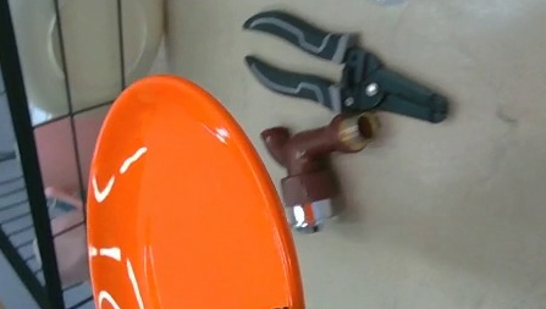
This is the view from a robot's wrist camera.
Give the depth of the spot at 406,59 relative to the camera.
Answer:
Estimated at 12.2 in.
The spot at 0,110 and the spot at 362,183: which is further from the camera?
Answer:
The spot at 0,110 is the farther one.
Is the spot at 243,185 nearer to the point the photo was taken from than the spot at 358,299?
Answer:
Yes.
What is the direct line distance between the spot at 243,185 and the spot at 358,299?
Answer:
Close to 11.0 in.
